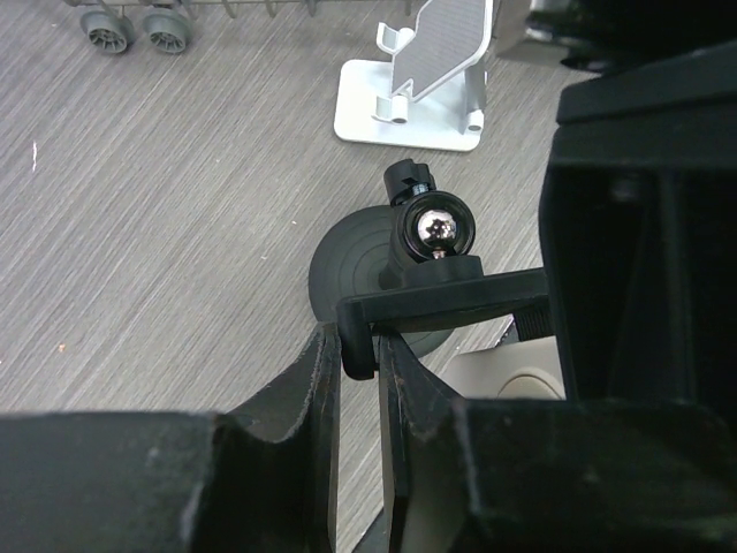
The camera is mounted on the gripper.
Please report the distance between the lens and the phone stand at 359,267. I need it in centimetres. Leave out the unit.
=> 32.3
Would you say the silver angled holder at 432,63 is behind the clamp bar at 449,300, depth-wise, from the camera's view?
=> yes
Which is further into the scene, the spot at pixel 319,461 or the spot at pixel 160,72?
=> spot at pixel 160,72
